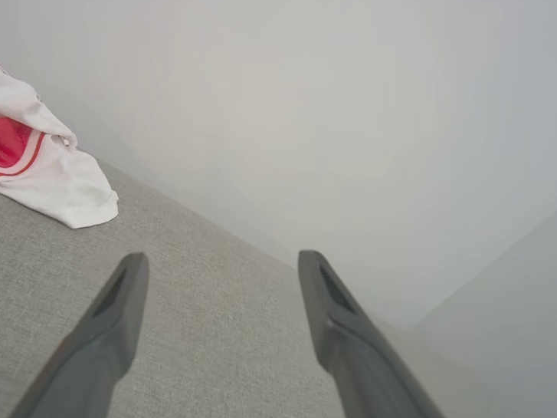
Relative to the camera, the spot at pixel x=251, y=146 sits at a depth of 60.6 cm.
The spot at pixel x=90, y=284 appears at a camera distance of 25.5 cm.
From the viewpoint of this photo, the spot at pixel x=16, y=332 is 19.9 cm away.
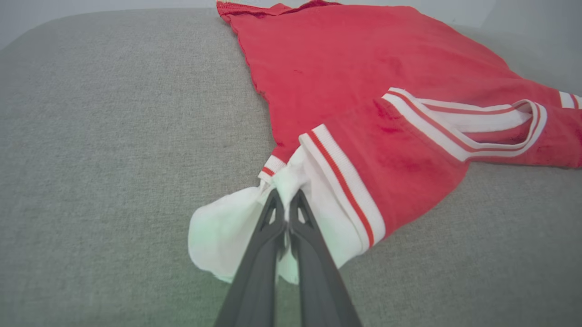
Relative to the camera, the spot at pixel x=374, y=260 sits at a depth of 14.0 cm.
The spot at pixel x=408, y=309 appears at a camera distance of 13.1 cm.
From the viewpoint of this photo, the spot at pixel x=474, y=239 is 15.2 cm away.
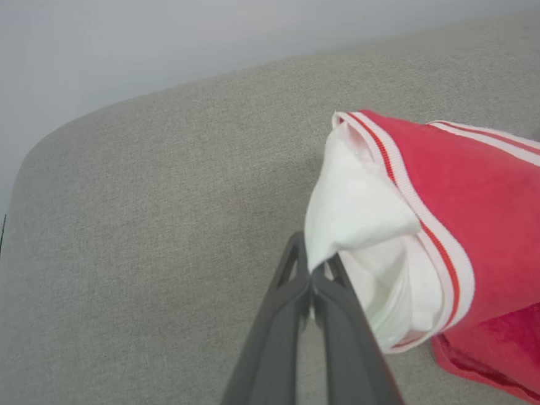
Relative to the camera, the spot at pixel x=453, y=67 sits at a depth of 30.6 cm.
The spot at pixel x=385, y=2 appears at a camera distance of 42.8 cm.
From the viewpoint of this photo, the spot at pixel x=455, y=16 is 45.2 cm away.
